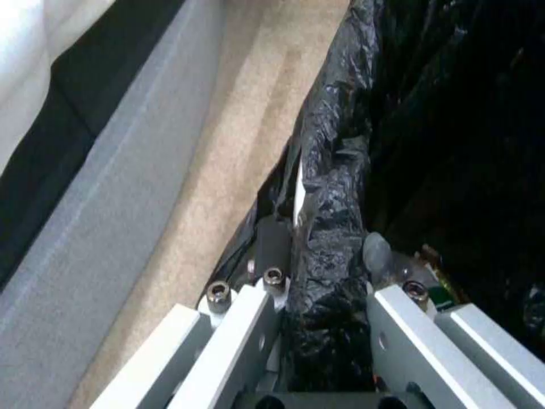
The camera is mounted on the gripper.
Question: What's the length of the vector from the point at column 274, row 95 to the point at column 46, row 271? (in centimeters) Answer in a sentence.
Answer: As the crow flies, the point at column 274, row 95 to the point at column 46, row 271 is 52.2 centimetres.

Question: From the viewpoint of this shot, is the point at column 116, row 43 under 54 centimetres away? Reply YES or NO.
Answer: YES.

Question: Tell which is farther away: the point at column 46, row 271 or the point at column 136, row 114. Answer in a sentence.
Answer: From the camera's viewpoint, the farther of the point at column 46, row 271 and the point at column 136, row 114 is the point at column 136, row 114.

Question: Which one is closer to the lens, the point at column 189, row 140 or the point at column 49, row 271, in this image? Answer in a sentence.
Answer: Measured from the camera, the closer of the point at column 189, row 140 and the point at column 49, row 271 is the point at column 49, row 271.

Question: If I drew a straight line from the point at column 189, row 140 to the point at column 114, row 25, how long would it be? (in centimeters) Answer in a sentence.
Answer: The distance separating the point at column 189, row 140 and the point at column 114, row 25 is roughly 22.2 centimetres.

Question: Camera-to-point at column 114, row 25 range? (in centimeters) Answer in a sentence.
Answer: Measured from the camera, the point at column 114, row 25 is 41.3 centimetres away.

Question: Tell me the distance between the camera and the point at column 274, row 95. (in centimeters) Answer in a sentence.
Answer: From where the picture was taken, the point at column 274, row 95 is about 69.0 centimetres away.

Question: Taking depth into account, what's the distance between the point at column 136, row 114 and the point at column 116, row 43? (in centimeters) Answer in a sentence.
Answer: As the crow flies, the point at column 136, row 114 to the point at column 116, row 43 is 8.2 centimetres.

